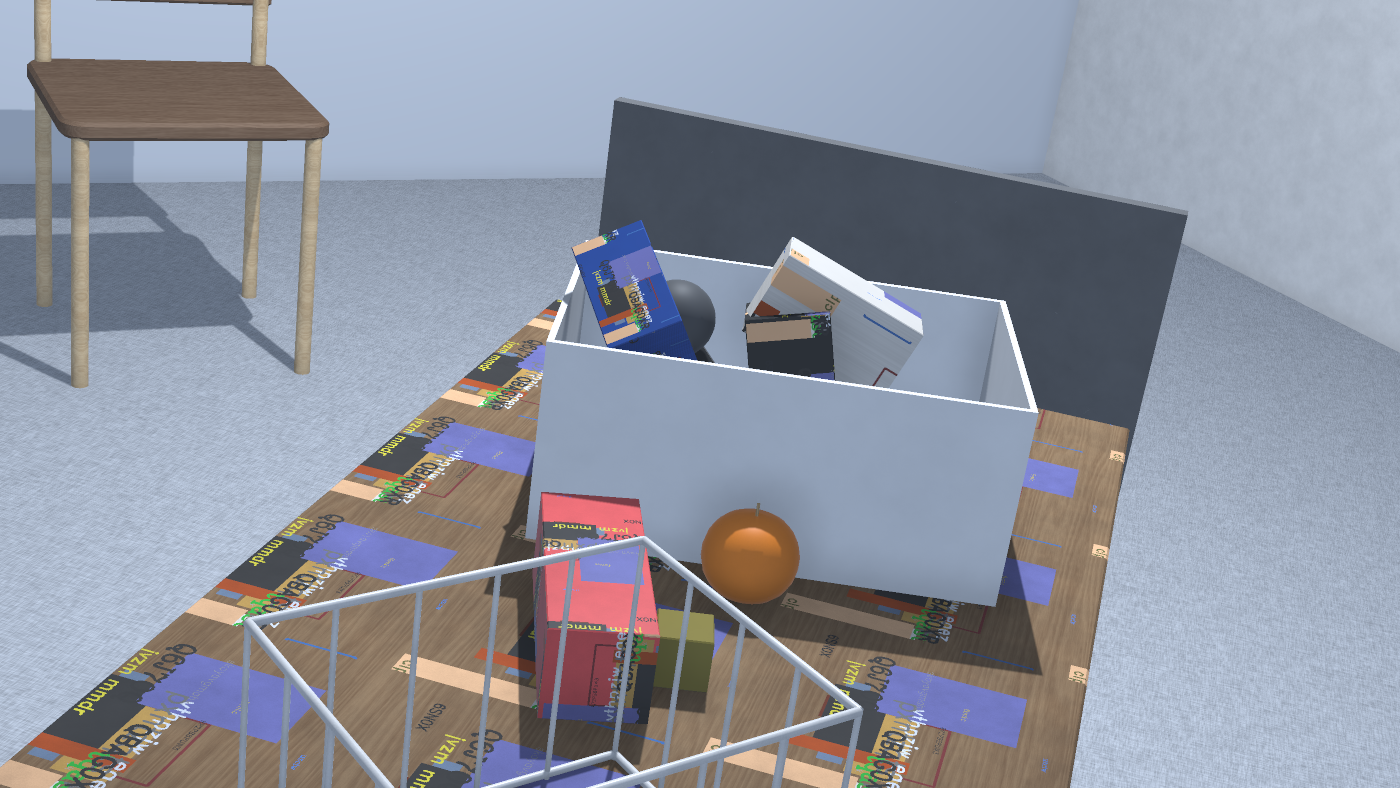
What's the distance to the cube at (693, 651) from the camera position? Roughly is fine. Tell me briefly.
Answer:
1.3 meters, roughly.
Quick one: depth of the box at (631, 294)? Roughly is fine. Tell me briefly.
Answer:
Depth: 1.4 meters.
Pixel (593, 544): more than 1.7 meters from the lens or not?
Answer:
No.
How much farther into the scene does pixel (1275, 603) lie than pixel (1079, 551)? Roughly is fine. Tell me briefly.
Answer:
Around 1.3 meters deeper.
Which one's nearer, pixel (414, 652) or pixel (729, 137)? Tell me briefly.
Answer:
Closer: pixel (414, 652)
